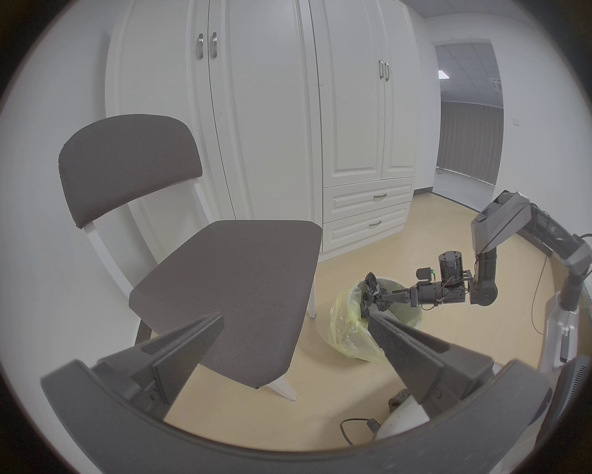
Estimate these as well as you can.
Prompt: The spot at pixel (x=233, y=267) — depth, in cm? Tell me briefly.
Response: The range from the camera to the spot at pixel (x=233, y=267) is 29.2 centimeters.

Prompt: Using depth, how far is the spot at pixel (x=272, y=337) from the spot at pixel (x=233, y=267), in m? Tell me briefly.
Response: The distance from the spot at pixel (x=272, y=337) to the spot at pixel (x=233, y=267) is 0.160 meters.

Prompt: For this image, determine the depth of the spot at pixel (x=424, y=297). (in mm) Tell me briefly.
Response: The spot at pixel (x=424, y=297) appears at a camera distance of 306 millimeters.

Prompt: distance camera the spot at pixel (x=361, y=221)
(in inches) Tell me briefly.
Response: The distance between the lens and the spot at pixel (x=361, y=221) is 35.7 inches.

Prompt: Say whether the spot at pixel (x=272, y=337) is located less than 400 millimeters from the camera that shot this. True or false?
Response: True

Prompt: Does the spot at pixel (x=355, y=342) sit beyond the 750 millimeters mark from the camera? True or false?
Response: False

